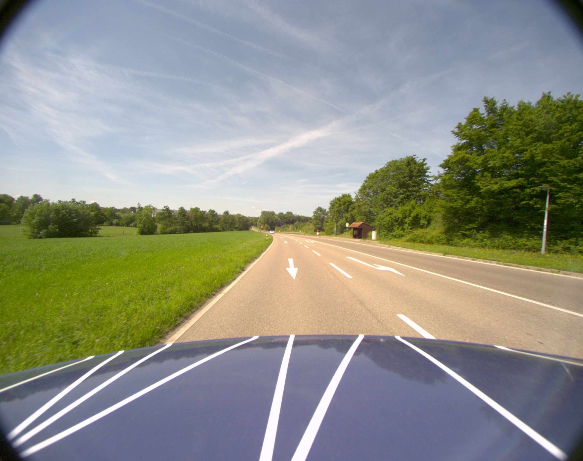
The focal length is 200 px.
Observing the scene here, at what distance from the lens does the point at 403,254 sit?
1366 centimetres

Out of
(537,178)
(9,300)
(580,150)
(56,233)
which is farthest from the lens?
(56,233)

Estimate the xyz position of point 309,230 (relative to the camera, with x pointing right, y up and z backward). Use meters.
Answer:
(6.09, 0.82, -74.43)

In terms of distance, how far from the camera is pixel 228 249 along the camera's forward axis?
16.7 metres

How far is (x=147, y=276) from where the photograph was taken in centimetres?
729

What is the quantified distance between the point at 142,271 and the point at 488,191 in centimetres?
2166

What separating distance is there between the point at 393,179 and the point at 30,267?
40952mm

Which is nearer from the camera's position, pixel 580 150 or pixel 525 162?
pixel 580 150

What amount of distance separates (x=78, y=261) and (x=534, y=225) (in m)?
26.3

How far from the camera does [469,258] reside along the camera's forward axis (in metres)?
10.5

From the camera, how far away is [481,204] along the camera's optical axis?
16.7 m

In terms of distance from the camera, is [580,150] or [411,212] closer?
[580,150]

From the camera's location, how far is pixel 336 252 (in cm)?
1526

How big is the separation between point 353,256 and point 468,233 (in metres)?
12.9

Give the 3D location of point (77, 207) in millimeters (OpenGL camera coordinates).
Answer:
(-64017, 7406, -61004)

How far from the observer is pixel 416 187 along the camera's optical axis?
104 feet

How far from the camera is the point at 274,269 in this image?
910 cm

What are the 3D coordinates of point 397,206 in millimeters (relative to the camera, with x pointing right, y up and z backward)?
(16508, 4139, -32355)

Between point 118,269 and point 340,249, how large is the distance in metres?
14.1

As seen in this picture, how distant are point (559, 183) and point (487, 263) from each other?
8.34 metres

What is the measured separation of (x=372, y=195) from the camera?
3899 cm

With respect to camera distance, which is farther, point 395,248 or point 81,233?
point 81,233

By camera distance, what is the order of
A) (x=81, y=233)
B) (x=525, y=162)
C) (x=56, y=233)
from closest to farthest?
(x=525, y=162) → (x=56, y=233) → (x=81, y=233)
